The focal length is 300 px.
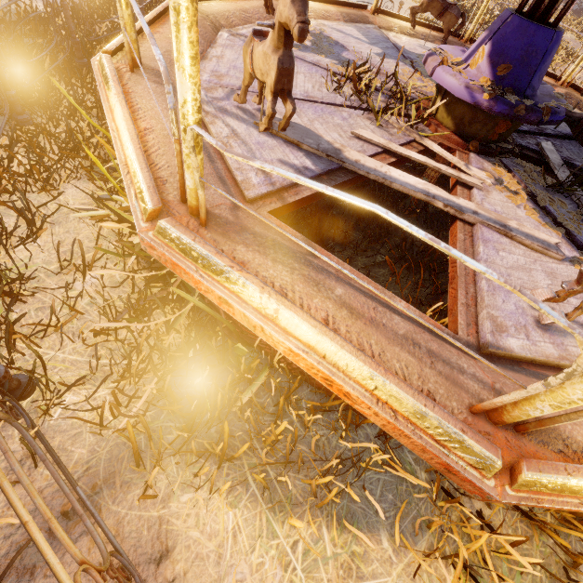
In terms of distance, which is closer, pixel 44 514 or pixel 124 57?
pixel 44 514

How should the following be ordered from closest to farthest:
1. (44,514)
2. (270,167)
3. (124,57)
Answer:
(270,167)
(44,514)
(124,57)

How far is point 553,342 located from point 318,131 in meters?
2.53

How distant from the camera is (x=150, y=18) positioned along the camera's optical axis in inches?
122

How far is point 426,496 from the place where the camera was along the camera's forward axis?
204cm

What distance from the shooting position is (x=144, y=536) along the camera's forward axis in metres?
1.90

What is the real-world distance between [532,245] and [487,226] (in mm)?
390

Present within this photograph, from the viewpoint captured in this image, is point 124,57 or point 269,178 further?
point 124,57

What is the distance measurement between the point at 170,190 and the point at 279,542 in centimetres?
232

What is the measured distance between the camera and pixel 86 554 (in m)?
1.80

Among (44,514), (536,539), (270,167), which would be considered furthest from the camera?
(536,539)

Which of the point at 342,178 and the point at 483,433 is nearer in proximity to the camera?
the point at 483,433

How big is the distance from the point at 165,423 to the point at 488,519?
2.45m

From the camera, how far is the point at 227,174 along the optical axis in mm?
2244

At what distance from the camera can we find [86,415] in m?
2.39

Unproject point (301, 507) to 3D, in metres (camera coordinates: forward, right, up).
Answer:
(2.04, 0.07, -1.47)

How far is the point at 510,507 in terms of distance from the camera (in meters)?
2.32

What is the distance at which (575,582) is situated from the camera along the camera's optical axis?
6.34ft

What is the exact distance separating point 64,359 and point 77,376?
22cm

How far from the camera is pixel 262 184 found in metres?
2.20

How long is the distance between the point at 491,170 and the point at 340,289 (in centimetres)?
265

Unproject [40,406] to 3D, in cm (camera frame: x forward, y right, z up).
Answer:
(234, -197, -90)

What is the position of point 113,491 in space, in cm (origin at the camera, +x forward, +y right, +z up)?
(206, -122, -138)
